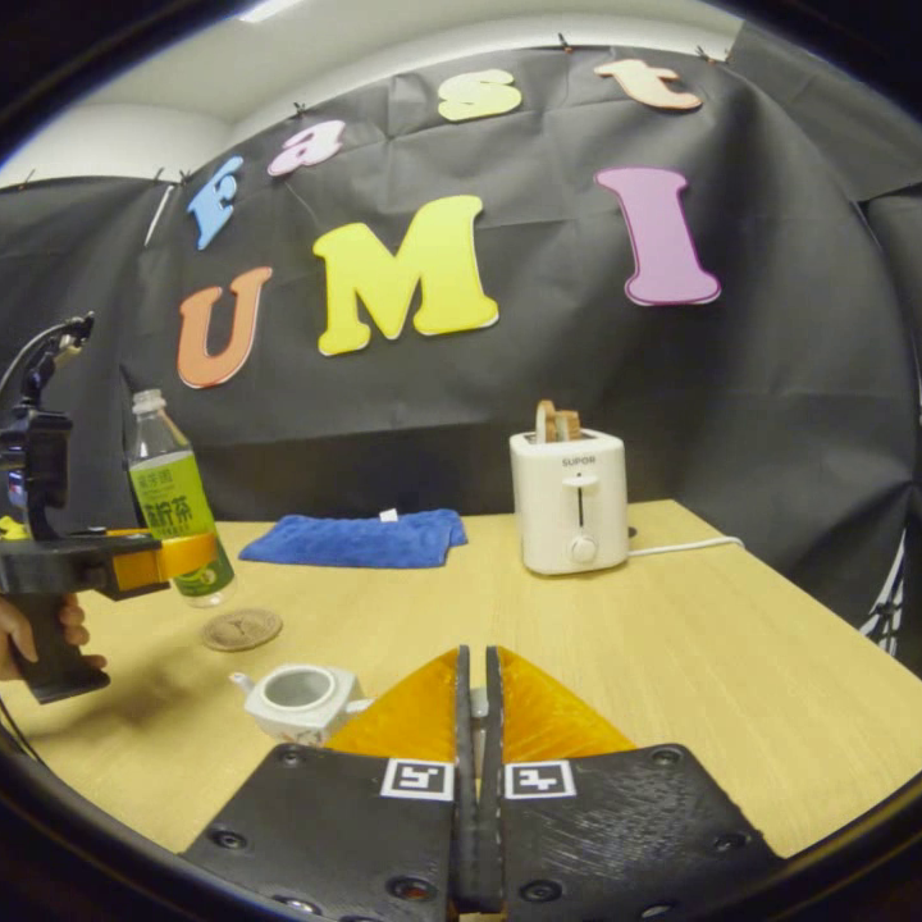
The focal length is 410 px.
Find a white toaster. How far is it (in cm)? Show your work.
Pixel: (567, 471)
Opposite edges: (515, 505), (626, 497)
Size in the image = sqrt((626 - 515)^2 + (505 - 497)^2) = 111 px
Physical size: about 12.2 cm
Depth = focal length * physical size / size in the image = 410 * 12.2 / 111 = 45.1 cm
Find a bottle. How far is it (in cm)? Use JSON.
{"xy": [164, 471], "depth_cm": 21.9}
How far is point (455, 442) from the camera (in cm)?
67.2
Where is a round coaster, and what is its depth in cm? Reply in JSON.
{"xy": [250, 625], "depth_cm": 33.7}
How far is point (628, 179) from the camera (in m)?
0.460
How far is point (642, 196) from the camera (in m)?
0.465
